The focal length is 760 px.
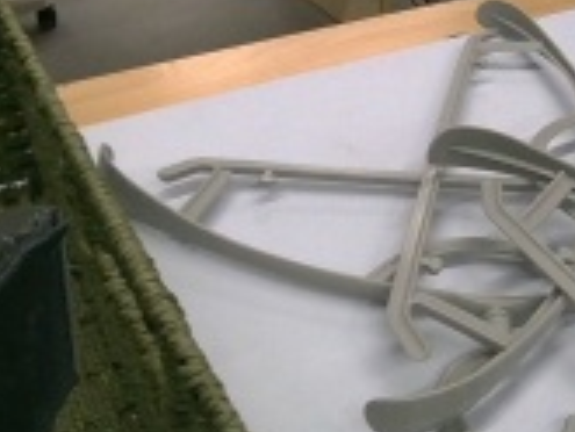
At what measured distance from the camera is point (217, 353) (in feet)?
1.093

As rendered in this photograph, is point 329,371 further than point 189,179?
No

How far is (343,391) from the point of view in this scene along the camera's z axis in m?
0.318

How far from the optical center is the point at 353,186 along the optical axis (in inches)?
17.00

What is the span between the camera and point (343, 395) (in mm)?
316

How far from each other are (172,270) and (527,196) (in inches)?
7.92

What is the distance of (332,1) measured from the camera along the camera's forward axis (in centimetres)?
193.0

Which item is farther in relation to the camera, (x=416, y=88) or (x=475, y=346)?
(x=416, y=88)

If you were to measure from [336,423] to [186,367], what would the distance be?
144 millimetres

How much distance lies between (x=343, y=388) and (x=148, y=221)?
14.3 centimetres

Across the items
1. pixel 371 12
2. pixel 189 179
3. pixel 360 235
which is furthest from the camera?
pixel 371 12

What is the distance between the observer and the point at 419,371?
0.328m

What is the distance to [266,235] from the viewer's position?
0.397 metres

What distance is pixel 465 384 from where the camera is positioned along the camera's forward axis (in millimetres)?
302

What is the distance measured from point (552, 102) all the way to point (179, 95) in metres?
0.258

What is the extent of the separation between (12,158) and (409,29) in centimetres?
35.3

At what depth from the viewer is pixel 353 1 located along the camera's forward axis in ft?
6.075

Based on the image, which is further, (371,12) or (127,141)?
(371,12)

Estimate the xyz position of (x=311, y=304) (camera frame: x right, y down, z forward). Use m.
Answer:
(0.012, 0.042, 0.358)

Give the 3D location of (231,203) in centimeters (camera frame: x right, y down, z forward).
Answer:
(-3.0, -0.7, 41.6)

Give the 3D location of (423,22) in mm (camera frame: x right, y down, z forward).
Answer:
(116, -164, 631)

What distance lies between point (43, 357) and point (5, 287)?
1.2 centimetres

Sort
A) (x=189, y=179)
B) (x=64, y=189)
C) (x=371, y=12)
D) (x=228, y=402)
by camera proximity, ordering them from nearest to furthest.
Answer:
(x=228, y=402)
(x=64, y=189)
(x=189, y=179)
(x=371, y=12)
